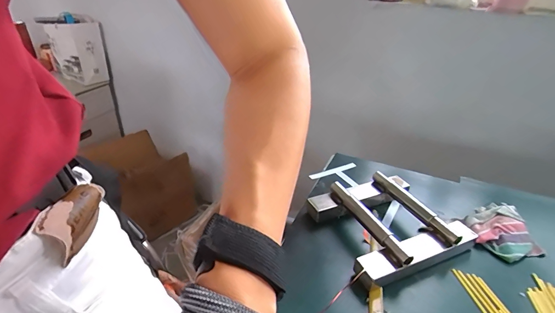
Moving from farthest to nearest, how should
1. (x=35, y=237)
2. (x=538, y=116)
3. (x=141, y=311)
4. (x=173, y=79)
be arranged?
(x=173, y=79), (x=538, y=116), (x=141, y=311), (x=35, y=237)

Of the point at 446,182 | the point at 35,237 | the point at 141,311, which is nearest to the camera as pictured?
the point at 35,237

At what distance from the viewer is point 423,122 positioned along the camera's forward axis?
1375 millimetres

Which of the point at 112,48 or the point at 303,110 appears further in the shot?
the point at 112,48

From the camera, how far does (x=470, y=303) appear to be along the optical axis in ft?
1.365

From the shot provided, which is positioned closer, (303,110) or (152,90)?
(303,110)

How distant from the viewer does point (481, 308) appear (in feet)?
1.351

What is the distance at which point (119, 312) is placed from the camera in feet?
1.105

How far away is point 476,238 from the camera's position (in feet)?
1.627

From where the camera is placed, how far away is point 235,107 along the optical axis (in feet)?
0.866

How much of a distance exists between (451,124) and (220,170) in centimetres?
98.8

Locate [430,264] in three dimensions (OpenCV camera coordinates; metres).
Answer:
(0.216, 0.153, 0.456)

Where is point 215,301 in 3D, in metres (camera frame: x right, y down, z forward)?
(-0.031, 0.072, 0.160)

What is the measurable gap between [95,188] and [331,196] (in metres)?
0.371

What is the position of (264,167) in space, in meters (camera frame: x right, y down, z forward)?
(-0.009, 0.007, 0.211)

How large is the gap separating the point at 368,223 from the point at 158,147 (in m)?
1.311

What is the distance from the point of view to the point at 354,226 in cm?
54.1

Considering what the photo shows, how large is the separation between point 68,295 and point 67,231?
0.056 meters

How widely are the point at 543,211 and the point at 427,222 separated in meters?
0.267

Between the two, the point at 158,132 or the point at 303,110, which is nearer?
the point at 303,110

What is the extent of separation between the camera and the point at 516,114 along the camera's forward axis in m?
1.076

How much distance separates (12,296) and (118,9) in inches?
54.21

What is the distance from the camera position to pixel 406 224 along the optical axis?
56.2 cm
